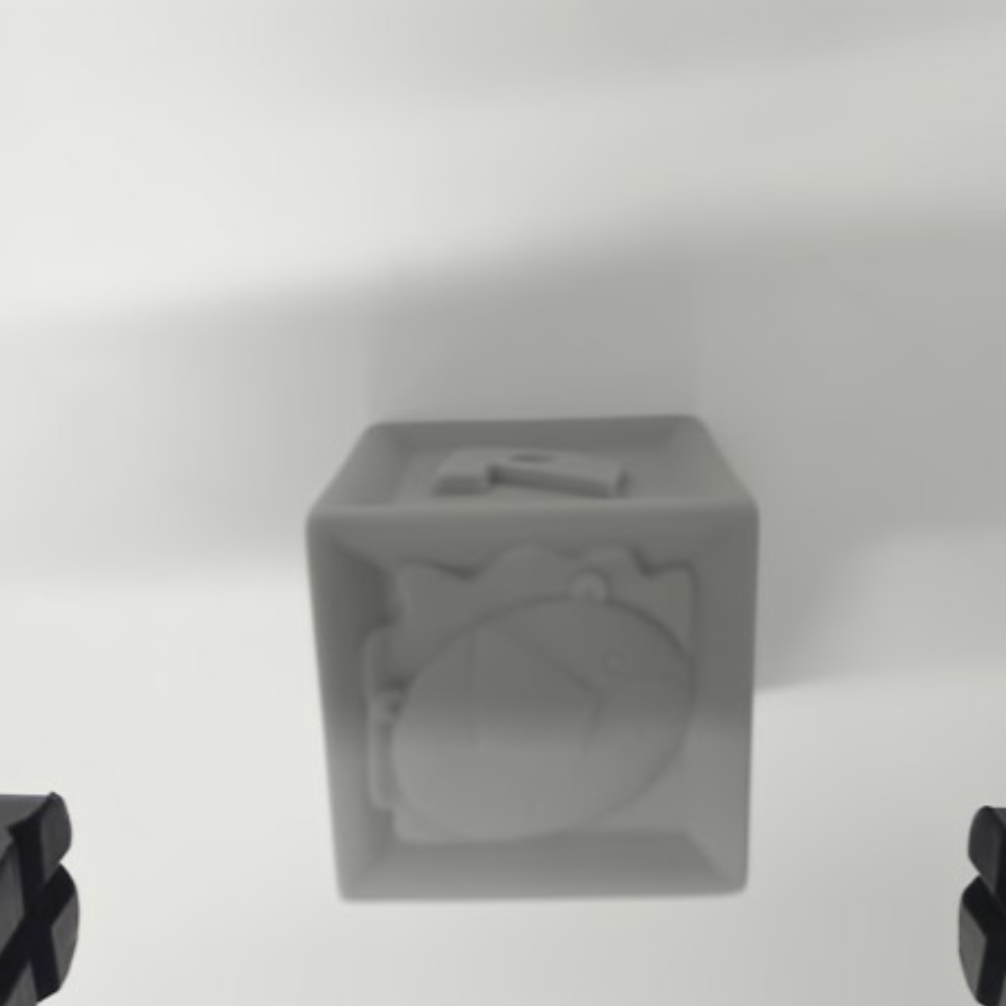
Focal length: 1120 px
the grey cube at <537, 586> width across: 5.4 centimeters.
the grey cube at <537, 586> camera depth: 13.8 centimeters.
